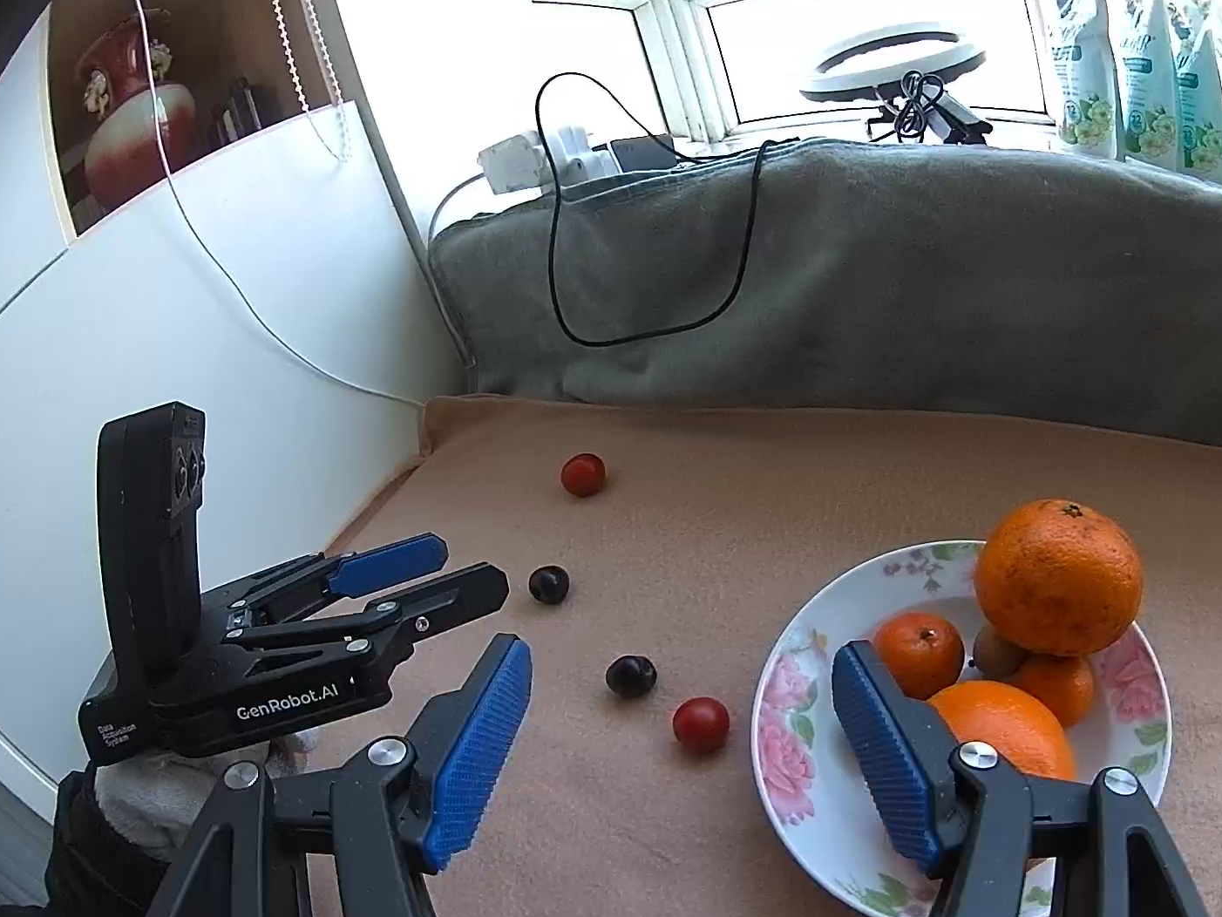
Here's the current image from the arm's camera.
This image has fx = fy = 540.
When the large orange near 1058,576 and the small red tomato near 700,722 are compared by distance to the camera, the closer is the large orange.
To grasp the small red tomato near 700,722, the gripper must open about 25 millimeters.
